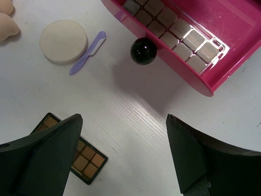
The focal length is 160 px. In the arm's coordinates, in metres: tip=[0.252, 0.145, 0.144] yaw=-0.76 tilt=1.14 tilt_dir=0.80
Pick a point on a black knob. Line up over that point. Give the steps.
Black knob: at (143, 50)
Where the gripper would land: (125, 129)
Offset right in the picture ≈ 0.020 m
Offset up in the picture ≈ 0.077 m
Picture right, in the arm's axes = (cos(yaw), sin(yaw)) = (cos(-0.76), sin(-0.76)) = (0.725, -0.689)
Picture up, in the arm's axes = (-sin(yaw), cos(yaw)) = (0.689, 0.725)
Move = offset right * picture right + offset up * picture up = 0.020 * (0.725, -0.689) + 0.077 * (0.689, 0.725) = (0.068, 0.042) m
Goal = tip + move = (0.252, 0.145) + (0.068, 0.042) = (0.320, 0.187) m
Length of the move = sqrt(0.068^2 + 0.042^2) = 0.080 m
Lined up already (within 0.02 m)? 0.080 >= 0.02, so no
